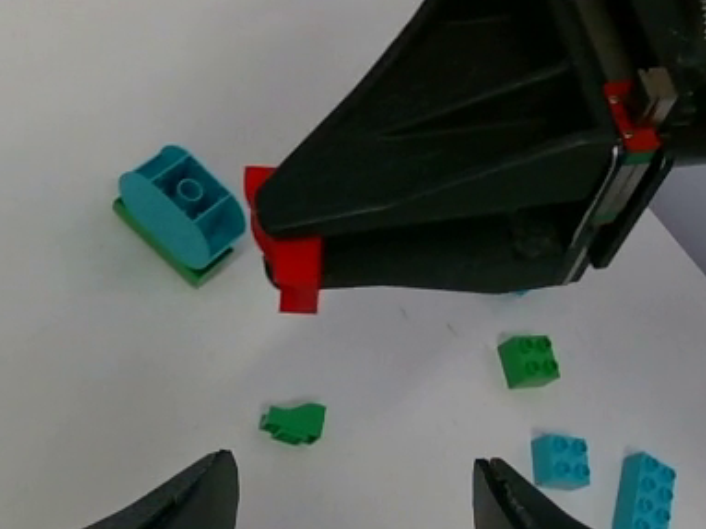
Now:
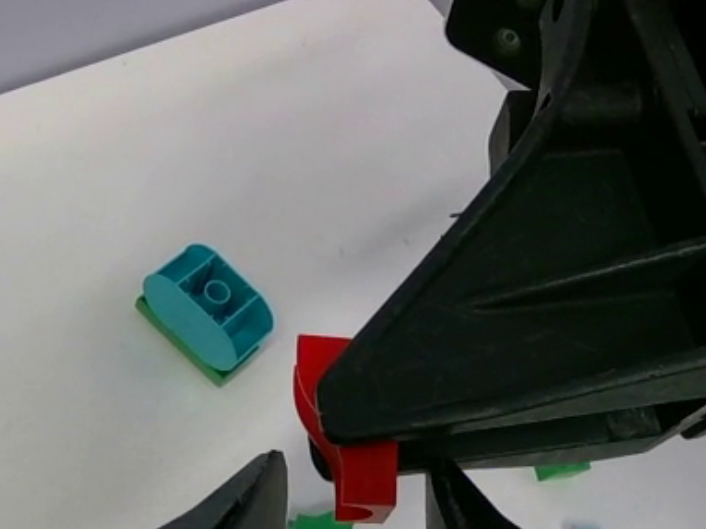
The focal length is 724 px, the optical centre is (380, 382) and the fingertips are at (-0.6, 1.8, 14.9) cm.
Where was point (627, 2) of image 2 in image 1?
out of view
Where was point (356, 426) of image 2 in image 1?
[284, 220]
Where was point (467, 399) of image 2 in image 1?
[372, 198]
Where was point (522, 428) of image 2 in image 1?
[422, 231]
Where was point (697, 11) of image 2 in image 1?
out of view
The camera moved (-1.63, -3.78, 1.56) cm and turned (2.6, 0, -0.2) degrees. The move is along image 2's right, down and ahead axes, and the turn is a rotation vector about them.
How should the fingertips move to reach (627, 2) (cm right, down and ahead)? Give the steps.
Same point in image 1: out of view, so can't triangulate
Estimated depth ≈ 14.7 cm
Right of the camera = (x - centre x) × depth / focal length = (627 - 380) × 14.7 / 724 = 5.0 cm
Down from the camera = (y - centre y) × depth / focal length = (2 - 382) × 14.7 / 724 = -7.7 cm
Offset = (right, down, depth) - fingertips = (5.0, -7.7, 14.7) - (-0.6, 1.8, 14.9) = (5.6, -9.5, -0.2) cm
Would the fingertips close on that exact spot? no
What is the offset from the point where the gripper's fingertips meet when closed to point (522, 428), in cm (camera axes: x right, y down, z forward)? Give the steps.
Same point in image 1: (422, 231)
Lens distortion: small
Without the rotation = (422, 231) rotated by (-2.6, 0, 0.2) degrees = (422, 265)
Parallax in y = 265 - 428 = -163 px
Pixels from centre = 265 - 382 = -117 px
Depth = (focal length × move down - pixels from centre × move ahead) / parallax = (724 × (-3.78) - (-117) × 1.56) / (-163) = (-2736.72 - (-182.52)) / (-163) = -2554.2 / (-163) = 15.7 cm
Right of the camera = (x - centre x) × depth / focal length = (522 - 380) × 15.7 / 724 = 3.1 cm
Down from the camera = (y - centre y) × depth / focal length = (428 - 382) × 15.7 / 724 = 1.0 cm
Offset = (right, down, depth) - fingertips = (3.1, 1.0, 15.7) - (-0.6, 1.8, 14.9) = (3.7, -0.8, 0.8) cm
Would the fingertips close on that exact spot? maybe
